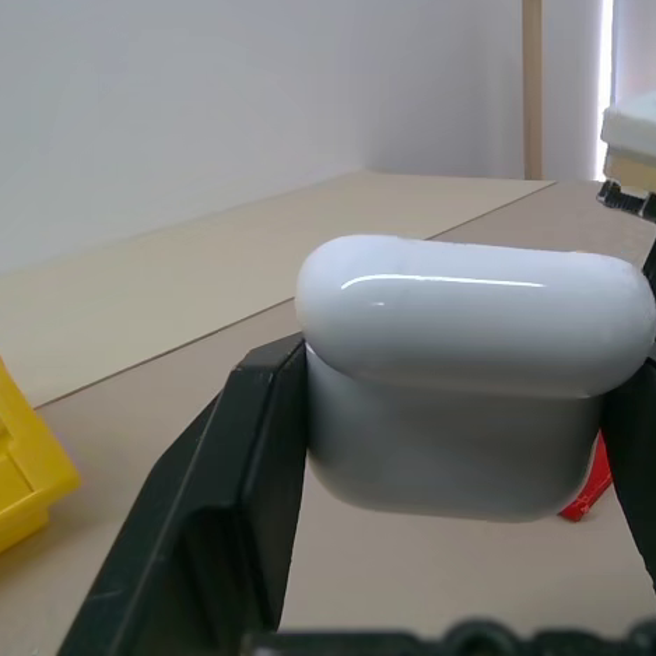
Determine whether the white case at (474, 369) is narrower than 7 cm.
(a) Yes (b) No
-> a
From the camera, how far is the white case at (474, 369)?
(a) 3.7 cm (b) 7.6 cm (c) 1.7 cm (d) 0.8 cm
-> b
